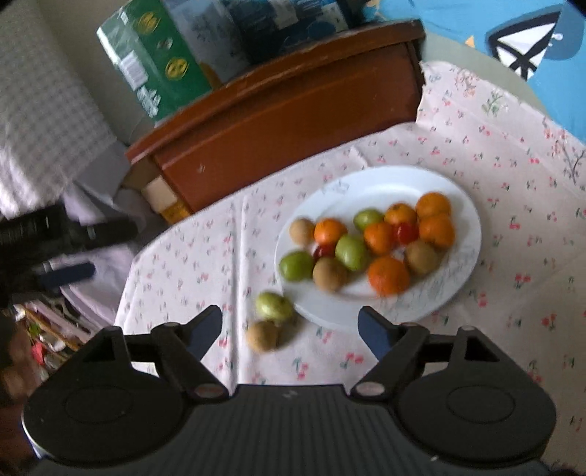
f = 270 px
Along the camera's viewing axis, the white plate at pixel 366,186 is 31 centimeters out.
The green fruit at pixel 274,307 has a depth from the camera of 23 centimeters.
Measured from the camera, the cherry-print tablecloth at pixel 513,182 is 22 centimeters away.
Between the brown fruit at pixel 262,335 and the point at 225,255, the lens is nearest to the brown fruit at pixel 262,335.
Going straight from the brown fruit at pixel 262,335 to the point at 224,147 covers 29 centimeters.
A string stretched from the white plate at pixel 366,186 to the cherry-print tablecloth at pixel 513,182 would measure 18 centimeters.
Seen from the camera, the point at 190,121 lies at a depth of 34 centimeters.
